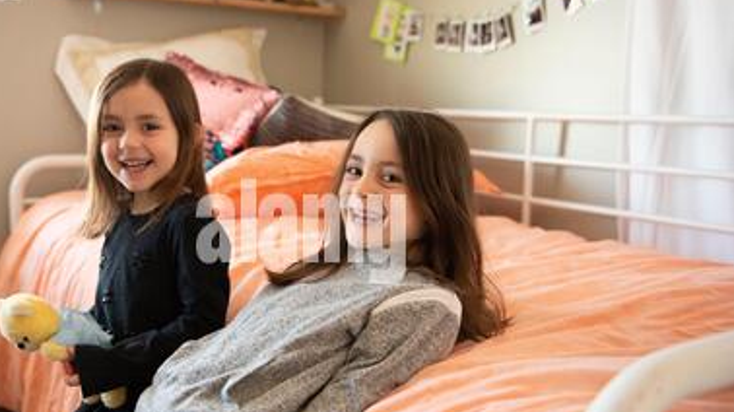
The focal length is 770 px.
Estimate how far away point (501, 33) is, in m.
2.137
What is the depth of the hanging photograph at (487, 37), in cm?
218.8
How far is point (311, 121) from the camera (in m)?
2.031
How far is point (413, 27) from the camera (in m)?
2.436
